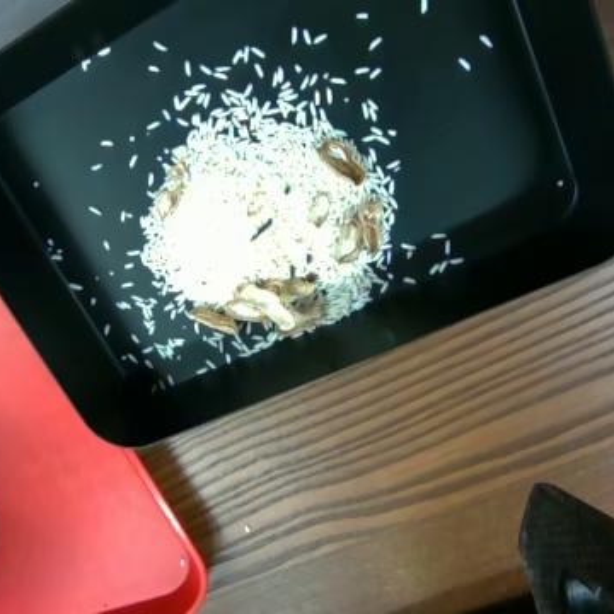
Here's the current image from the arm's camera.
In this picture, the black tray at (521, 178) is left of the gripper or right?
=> Right
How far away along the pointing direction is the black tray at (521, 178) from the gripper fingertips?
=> 18.2 cm
